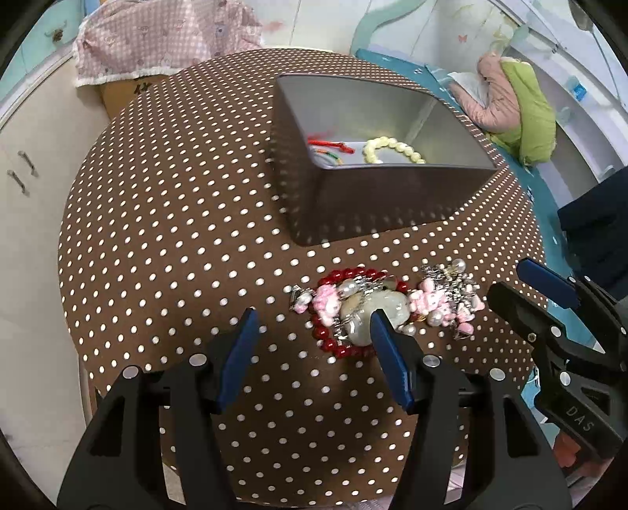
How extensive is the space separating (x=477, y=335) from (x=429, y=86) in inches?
57.44

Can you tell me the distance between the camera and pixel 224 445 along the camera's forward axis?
3.56 inches

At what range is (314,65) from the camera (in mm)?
279

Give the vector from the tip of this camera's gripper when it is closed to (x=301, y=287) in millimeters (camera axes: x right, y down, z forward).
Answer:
(-7, -15, 7)

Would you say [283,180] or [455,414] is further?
[283,180]

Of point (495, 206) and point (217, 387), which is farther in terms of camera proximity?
point (495, 206)

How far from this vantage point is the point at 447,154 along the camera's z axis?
17.2cm

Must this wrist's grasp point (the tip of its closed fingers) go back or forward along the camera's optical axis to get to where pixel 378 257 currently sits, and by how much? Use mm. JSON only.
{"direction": "forward", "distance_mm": 26}

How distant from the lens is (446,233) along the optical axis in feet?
0.588

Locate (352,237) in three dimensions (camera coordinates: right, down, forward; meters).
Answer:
(0.025, -0.010, 0.158)

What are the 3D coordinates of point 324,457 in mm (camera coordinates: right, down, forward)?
(5, 112, 97)

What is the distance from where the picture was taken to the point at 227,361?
0.073 meters

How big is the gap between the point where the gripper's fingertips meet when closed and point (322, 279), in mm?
22

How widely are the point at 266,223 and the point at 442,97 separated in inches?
56.44

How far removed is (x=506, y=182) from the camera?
9.85 inches

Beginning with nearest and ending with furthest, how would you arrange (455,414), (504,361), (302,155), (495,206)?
(455,414) < (302,155) < (504,361) < (495,206)

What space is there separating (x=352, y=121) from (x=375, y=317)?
6.11 inches

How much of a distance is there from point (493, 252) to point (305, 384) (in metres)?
0.203

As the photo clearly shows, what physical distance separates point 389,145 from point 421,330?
0.166m

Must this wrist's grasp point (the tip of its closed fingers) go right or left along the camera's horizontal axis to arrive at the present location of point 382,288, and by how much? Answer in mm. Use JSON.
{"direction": "right", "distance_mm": 41}

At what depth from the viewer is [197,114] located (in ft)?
0.622

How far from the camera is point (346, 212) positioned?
4.92 inches

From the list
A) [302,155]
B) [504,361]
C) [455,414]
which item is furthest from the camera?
[504,361]

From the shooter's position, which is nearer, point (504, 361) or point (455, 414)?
point (455, 414)

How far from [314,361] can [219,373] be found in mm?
65

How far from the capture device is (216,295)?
127 millimetres

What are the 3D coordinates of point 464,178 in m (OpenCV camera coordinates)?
(0.095, -0.047, 0.126)
